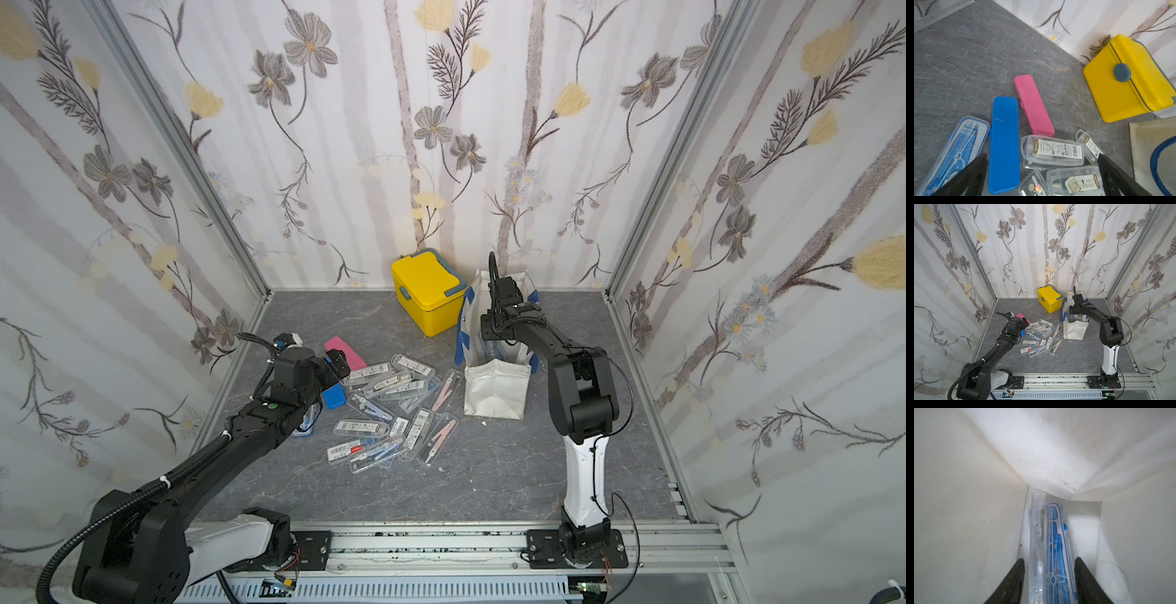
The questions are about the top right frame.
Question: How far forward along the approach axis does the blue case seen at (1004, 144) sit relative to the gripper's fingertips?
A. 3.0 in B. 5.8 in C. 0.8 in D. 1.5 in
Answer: A. 3.0 in

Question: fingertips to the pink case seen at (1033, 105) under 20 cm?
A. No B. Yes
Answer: B. Yes

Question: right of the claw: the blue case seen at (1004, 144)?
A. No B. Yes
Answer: A. No

